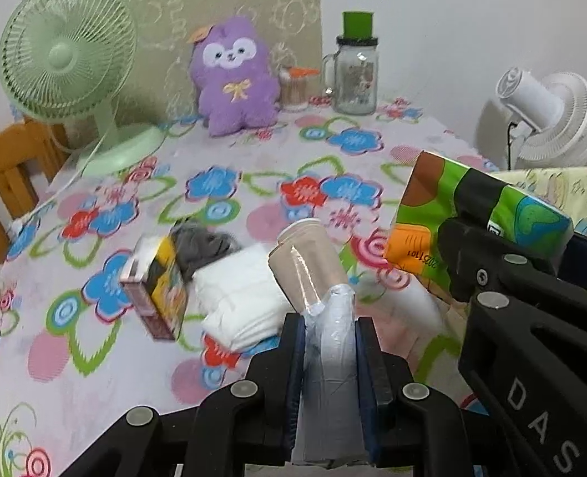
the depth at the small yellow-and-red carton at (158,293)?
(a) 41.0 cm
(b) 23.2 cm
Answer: b
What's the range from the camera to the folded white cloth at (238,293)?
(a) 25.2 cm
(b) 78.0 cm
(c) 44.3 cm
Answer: a
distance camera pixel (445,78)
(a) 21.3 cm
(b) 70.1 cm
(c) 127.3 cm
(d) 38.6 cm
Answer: b
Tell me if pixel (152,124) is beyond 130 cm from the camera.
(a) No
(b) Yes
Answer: a
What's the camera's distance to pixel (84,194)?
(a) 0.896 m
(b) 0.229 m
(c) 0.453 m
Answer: c
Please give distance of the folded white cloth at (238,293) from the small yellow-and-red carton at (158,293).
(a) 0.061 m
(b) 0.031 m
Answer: a
